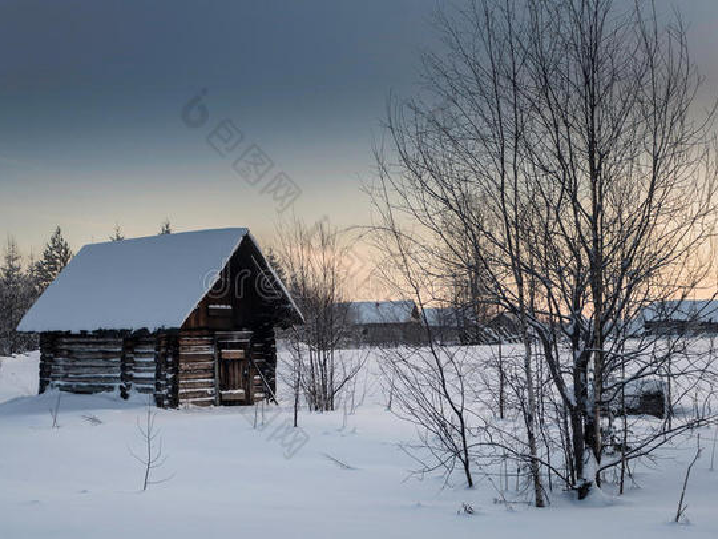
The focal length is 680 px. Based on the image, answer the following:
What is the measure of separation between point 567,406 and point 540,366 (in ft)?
3.77

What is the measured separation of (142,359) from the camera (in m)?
18.5

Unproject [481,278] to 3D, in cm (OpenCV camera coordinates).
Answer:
(132, 10, 728)

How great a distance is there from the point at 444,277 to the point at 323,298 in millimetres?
11837

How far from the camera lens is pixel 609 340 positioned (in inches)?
291

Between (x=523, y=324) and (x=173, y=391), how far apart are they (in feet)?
43.1

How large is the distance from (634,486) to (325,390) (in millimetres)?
11130

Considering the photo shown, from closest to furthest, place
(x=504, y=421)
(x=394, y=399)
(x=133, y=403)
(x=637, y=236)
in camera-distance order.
(x=637, y=236) < (x=504, y=421) < (x=133, y=403) < (x=394, y=399)

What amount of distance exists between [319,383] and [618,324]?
1259cm

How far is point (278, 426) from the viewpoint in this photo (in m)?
14.9

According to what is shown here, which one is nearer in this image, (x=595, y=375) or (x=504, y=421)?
(x=595, y=375)

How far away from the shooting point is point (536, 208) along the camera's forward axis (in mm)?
7086

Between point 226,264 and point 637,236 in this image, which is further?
point 226,264

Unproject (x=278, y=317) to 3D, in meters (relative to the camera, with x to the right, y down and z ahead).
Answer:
(-2.43, 1.44, 20.45)

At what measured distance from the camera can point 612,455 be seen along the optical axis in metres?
9.27

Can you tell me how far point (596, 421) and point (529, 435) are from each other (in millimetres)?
700

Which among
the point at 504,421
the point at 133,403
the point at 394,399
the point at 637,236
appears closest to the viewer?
the point at 637,236

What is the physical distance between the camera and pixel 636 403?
15.0 metres

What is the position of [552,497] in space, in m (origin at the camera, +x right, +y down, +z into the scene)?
(2.22, 2.61, 7.77)

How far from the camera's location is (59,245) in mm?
64374

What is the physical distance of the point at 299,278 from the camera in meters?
19.7

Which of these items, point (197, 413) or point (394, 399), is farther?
point (394, 399)

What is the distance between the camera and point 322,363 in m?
18.7
